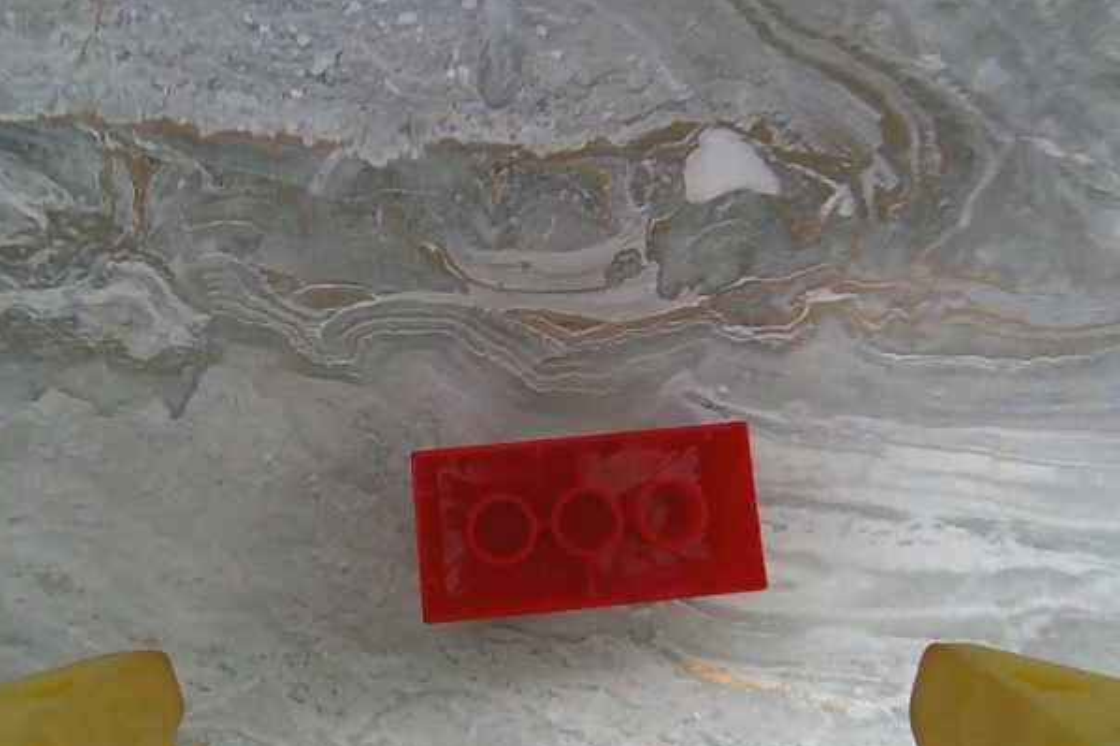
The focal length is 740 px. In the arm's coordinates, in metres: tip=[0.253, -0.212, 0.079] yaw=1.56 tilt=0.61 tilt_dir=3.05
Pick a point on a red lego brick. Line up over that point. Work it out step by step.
Red lego brick: at (627, 516)
Spot straight below the gripper: (526, 628)
Gap right in the image ≈ 0.018 m
Gap up in the image ≈ 0.022 m
Image right, in the arm's axes = (cos(yaw), sin(yaw)) = (cos(1.56), sin(1.56)) = (0.011, 1.000)
Image up, in the arm's axes = (-sin(yaw), cos(yaw)) = (-1.000, 0.011)
Move = gap right * image right + gap up * image up = 0.018 * (0.011, 1.000) + 0.022 * (-1.000, 0.011) = (-0.022, 0.018) m
New position = tip + move = (0.253, -0.212) + (-0.022, 0.018) = (0.231, -0.194) m
Length of the move = sqrt((-0.022)^2 + 0.018^2) = 0.028 m
Lined up before moving (within 0.02 m)? 0.028 >= 0.02, so no
